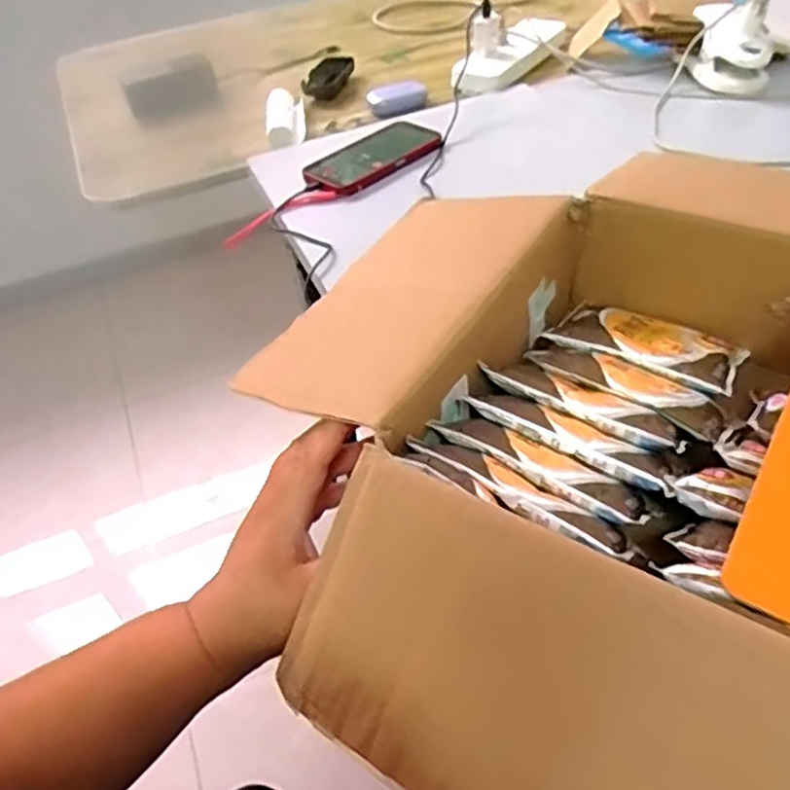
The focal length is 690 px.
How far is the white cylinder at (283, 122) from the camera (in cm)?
91.8
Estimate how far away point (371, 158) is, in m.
0.80
